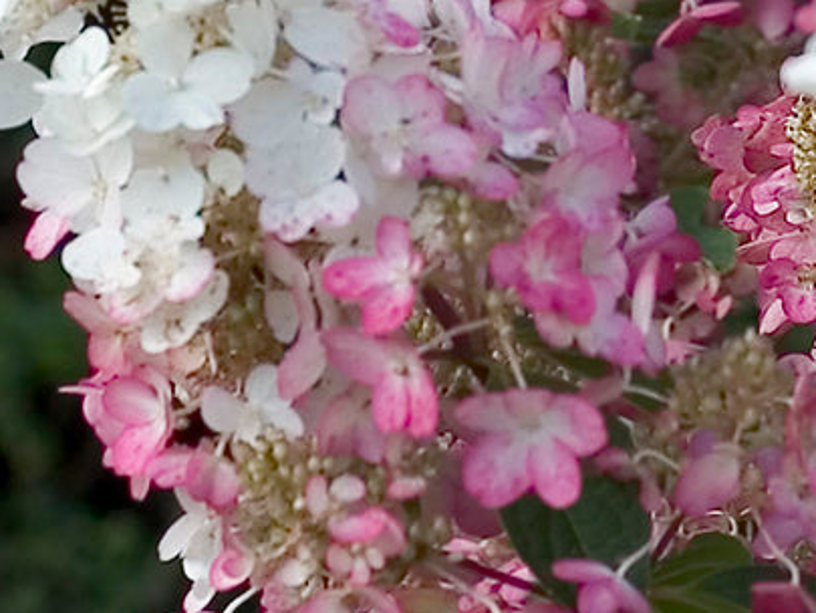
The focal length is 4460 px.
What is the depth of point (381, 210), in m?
0.78
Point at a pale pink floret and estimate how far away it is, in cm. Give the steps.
Location: (526, 444)
Endpoints: (462, 452), (603, 436)
Apparent span = √((603 − 462)² + (452 − 436)²) = 142 px
Physical span ≈ 2.4 cm
Distance = focal length × physical span ÷ apparent span = 4460 × 2.4 ÷ 142 = 75.4 cm
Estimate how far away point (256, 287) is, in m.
0.79
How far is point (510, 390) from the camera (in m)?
0.77
